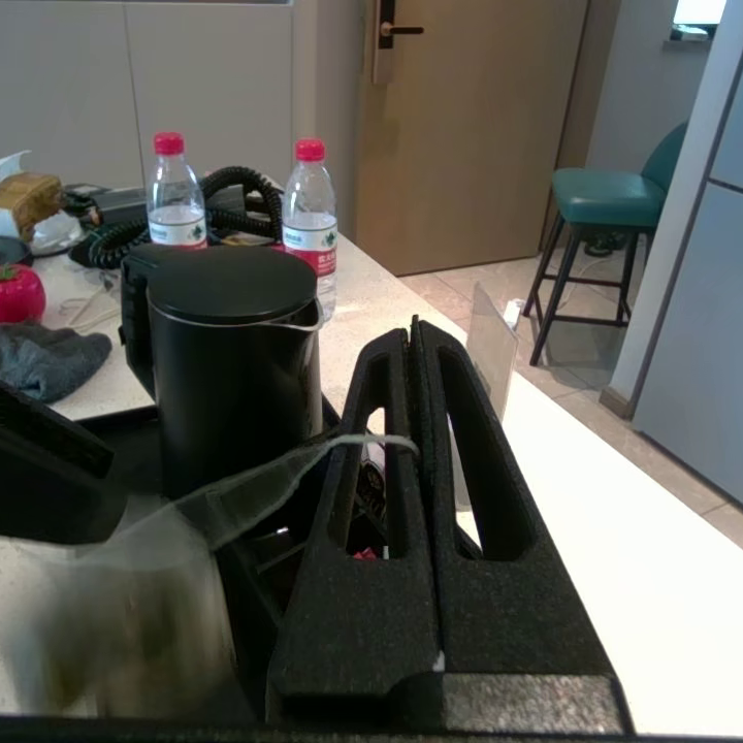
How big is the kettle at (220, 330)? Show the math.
Real size ~ 17.0 cm
Endpoints: (220, 247), (222, 477)
Size in pixels = sqrt((222 - 220)**2 + (477 - 247)**2) = 230 px
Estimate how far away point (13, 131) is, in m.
2.09
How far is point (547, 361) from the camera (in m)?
2.18
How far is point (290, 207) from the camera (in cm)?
76.7
